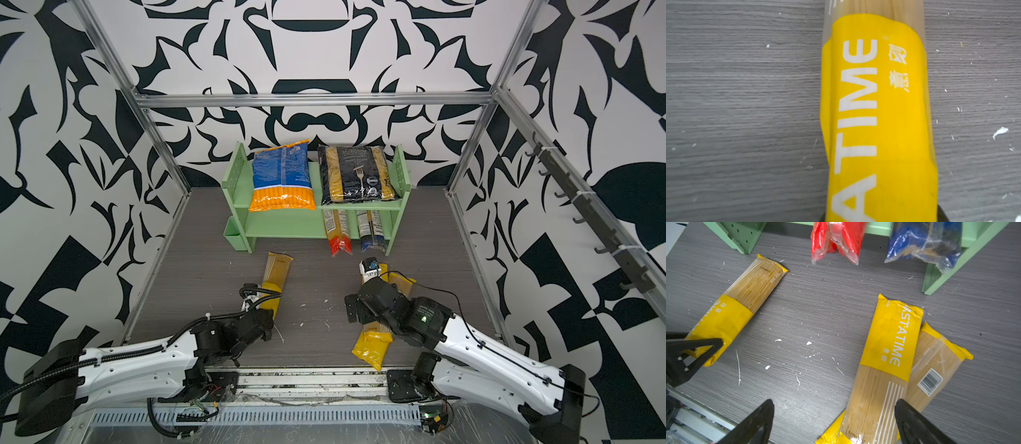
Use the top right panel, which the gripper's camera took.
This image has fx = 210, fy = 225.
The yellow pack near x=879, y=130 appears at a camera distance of 7.6 cm.
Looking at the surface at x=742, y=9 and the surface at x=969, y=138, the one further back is the surface at x=742, y=9.
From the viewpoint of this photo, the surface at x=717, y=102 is 15.9 cm away.
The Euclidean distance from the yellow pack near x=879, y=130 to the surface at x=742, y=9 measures 15.5 cm.
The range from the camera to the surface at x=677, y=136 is 15.5 cm.
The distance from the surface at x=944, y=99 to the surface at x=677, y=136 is 18.3 cm.
